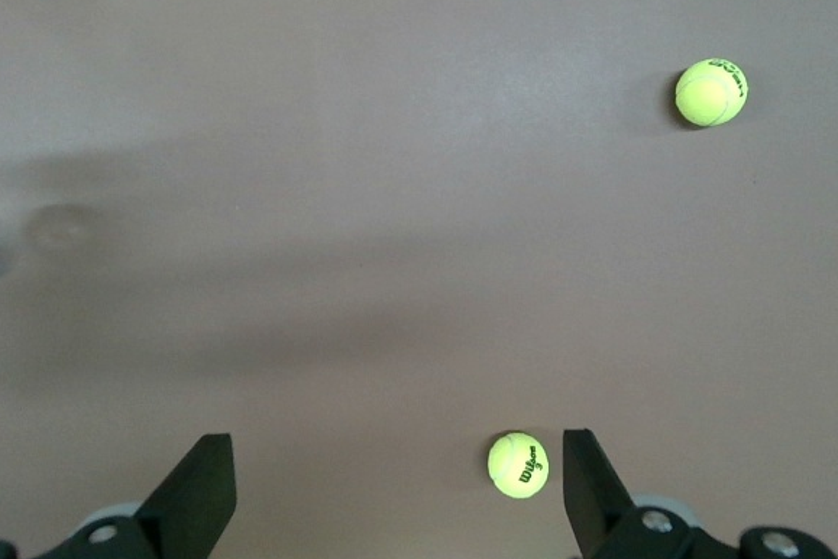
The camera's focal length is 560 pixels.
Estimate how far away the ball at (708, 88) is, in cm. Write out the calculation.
Actual size ≈ 6.5 cm
Opposite edges: (696, 63), (725, 121)
Size in the image = √((725 − 696)² + (121 − 63)²) = 65 px
Distance from the camera = focal length × actual size ÷ size in the image = 560 × 6.5 ÷ 65 = 56.0 cm
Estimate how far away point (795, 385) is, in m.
0.645
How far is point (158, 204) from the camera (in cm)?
63.4
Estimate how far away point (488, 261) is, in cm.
63.4
